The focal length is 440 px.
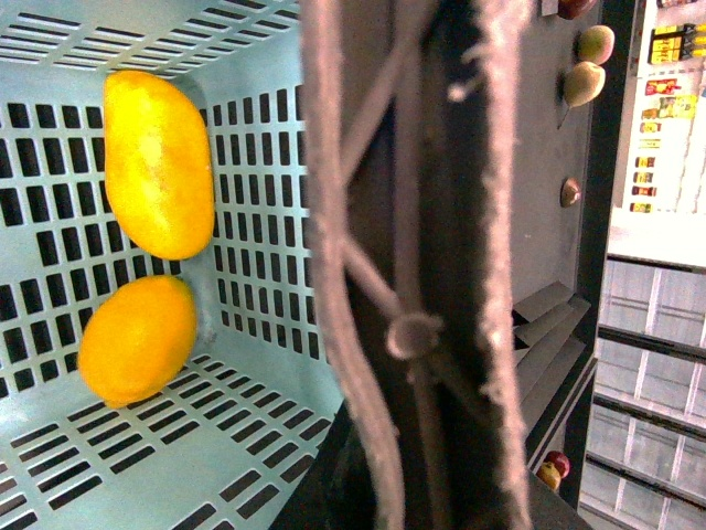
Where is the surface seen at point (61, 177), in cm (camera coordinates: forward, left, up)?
(26.6, 17.8, 5.7)

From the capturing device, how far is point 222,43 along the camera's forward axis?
0.812 ft

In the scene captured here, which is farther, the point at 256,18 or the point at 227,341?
the point at 227,341

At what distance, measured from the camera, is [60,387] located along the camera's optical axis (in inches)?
11.16

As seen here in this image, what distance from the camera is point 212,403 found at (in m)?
0.30

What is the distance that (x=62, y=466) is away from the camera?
24.8cm

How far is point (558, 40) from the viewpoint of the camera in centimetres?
87.7

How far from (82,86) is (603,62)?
108.4cm

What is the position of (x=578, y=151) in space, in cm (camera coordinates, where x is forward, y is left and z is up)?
(111.4, -57.6, 30.2)

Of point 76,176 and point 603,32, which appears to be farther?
point 603,32

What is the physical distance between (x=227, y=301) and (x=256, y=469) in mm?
136

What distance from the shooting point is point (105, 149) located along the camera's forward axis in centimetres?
26.2

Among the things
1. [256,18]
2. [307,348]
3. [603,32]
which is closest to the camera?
[256,18]

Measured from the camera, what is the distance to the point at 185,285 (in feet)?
1.05

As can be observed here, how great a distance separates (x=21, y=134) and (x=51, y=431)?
0.18 meters

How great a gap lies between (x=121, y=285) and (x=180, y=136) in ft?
0.37

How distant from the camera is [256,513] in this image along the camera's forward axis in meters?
0.23

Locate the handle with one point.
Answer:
(407,275)
